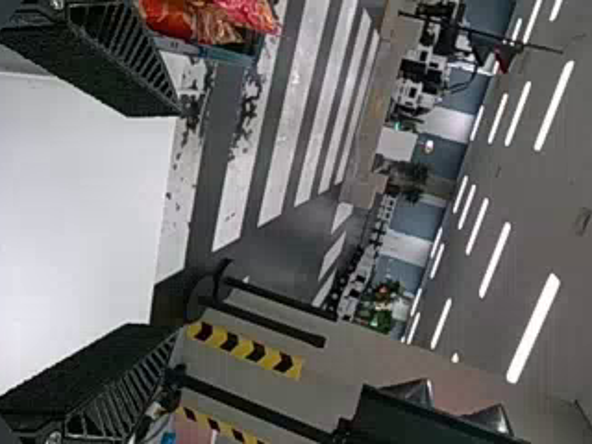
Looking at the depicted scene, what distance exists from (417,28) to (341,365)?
544.2cm

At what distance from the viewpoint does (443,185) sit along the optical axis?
1457.7cm

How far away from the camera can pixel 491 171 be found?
8581 mm

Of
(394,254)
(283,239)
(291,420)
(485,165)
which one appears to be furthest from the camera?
(394,254)

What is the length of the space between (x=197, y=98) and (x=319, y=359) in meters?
1.786

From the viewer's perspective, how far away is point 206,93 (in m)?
2.053

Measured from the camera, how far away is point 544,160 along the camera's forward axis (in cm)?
513.6

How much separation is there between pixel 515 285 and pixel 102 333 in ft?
16.946

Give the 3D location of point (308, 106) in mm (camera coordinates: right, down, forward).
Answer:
(115, -1050, 3634)

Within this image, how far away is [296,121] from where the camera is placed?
11.373 ft

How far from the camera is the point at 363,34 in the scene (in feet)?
15.721

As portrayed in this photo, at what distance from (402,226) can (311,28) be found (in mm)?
12951

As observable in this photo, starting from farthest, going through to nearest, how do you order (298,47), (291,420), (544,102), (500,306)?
1. (544,102)
2. (500,306)
3. (298,47)
4. (291,420)

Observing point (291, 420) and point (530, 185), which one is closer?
point (291, 420)

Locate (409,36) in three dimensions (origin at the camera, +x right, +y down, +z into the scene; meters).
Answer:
(1.766, -2.886, 6.066)

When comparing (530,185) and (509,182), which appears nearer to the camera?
(530,185)

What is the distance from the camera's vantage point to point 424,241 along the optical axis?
15.109 metres

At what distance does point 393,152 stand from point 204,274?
22.638ft

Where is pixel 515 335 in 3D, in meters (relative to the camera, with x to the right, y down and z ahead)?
(2.430, 1.264, 4.269)

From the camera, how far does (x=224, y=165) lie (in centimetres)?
249.0

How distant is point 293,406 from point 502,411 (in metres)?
1.270

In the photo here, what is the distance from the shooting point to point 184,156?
204.4 centimetres
